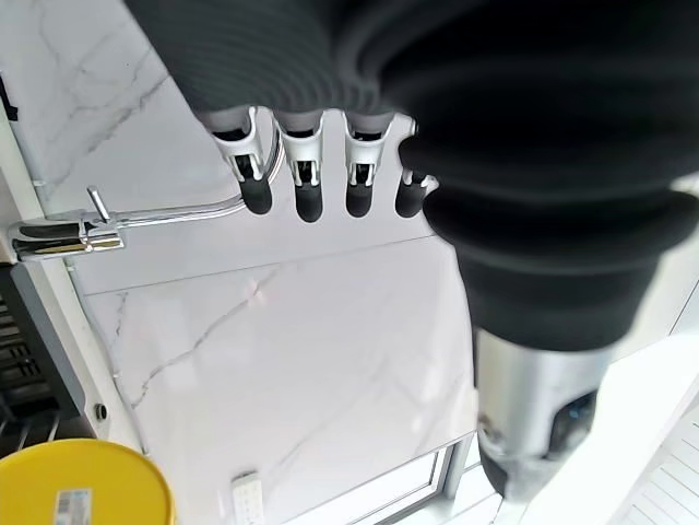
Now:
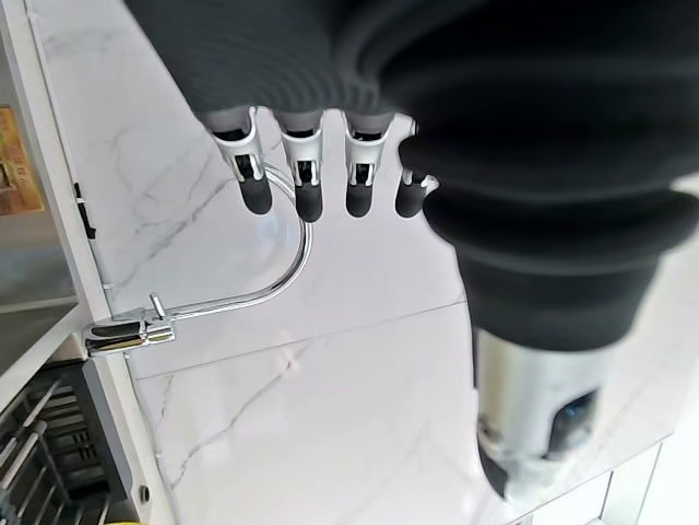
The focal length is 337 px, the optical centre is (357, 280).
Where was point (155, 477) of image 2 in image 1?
[113, 396]
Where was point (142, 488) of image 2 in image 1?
[97, 406]
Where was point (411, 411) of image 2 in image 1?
[380, 340]
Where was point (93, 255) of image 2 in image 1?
[17, 142]
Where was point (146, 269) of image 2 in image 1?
[86, 166]
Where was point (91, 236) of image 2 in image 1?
[12, 118]
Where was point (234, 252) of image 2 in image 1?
[193, 154]
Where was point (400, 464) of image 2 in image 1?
[365, 388]
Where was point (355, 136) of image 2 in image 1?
on the gripper
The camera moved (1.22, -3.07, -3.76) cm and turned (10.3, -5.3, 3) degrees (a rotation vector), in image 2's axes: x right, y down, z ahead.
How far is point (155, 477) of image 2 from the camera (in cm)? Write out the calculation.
Match in image 1: (113, 396)
Lens distortion: small
Without the rotation = (113, 396) rotated by (-10.3, 5.3, -3) degrees = (148, 472)
Shift in x = 148 - 155 = -7 px, too small to triangulate
Estimated depth ~ 59.2 cm
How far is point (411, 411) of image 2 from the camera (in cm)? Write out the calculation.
Match in image 1: (380, 340)
Lens distortion: small
Without the rotation = (380, 340) rotated by (-10.3, 5.3, -3) degrees = (419, 404)
Shift in x = 419 - 411 = 8 px, too small to triangulate
Estimated depth ~ 81.2 cm
